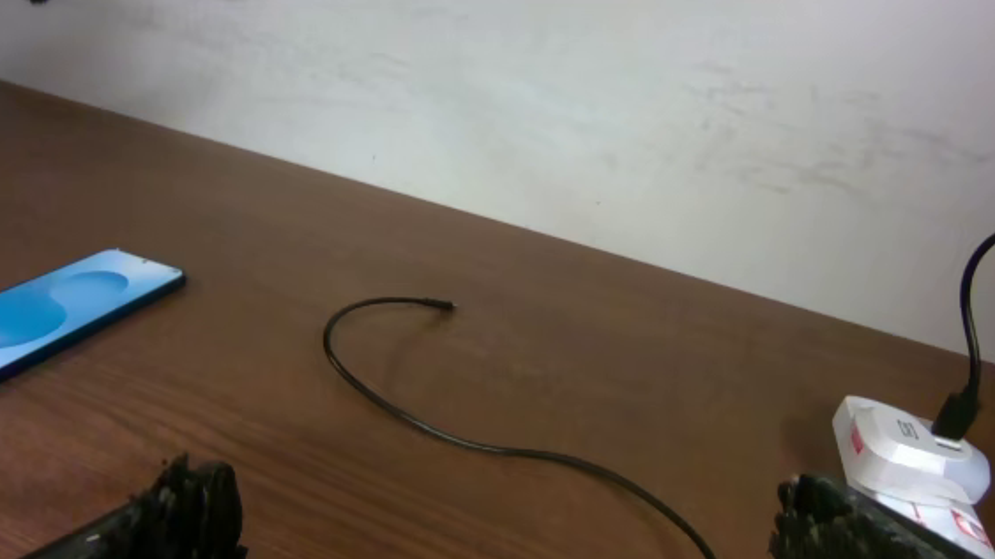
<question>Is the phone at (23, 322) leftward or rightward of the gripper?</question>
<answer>Going by the photo, left.</answer>
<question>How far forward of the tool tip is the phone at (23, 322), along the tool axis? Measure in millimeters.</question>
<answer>Something like 241 millimeters.</answer>
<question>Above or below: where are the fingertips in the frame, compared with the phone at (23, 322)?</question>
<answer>In the frame, the fingertips are below the phone at (23, 322).</answer>
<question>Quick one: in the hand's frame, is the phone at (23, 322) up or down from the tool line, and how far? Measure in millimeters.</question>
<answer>Move 99 millimeters down.</answer>
